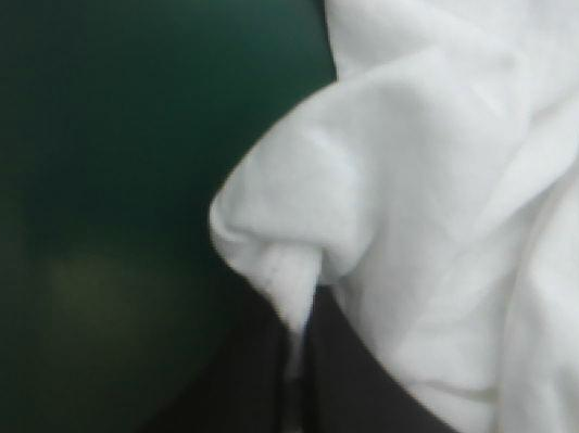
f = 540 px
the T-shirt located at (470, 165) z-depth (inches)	3.7
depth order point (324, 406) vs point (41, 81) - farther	point (41, 81)
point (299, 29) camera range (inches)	4.0
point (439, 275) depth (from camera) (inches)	4.0
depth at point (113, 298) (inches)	4.7
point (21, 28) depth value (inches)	3.9
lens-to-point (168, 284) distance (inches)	4.7
